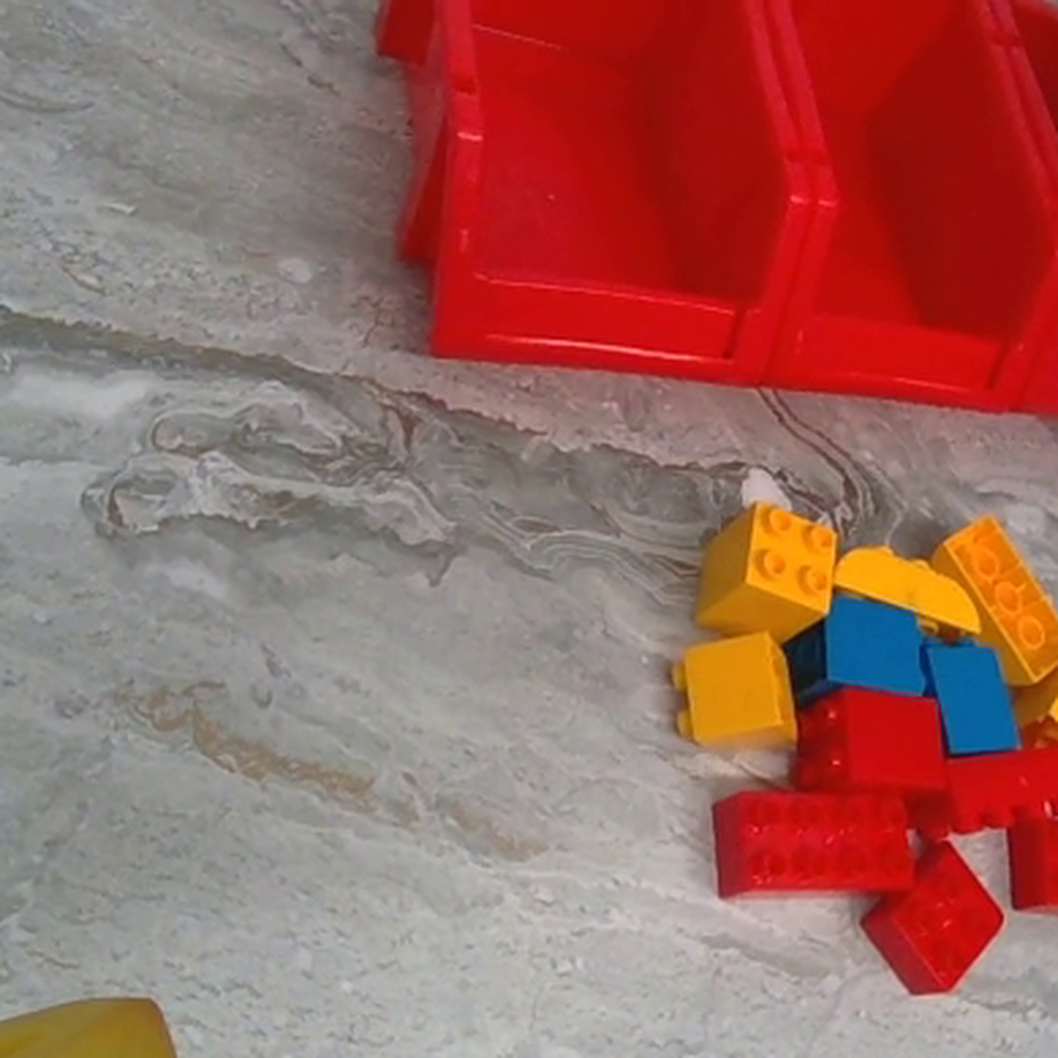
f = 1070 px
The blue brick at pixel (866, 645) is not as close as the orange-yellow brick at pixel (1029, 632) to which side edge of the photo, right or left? right
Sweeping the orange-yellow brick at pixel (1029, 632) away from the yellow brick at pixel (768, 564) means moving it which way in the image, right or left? right
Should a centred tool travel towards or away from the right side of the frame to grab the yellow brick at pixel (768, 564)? towards
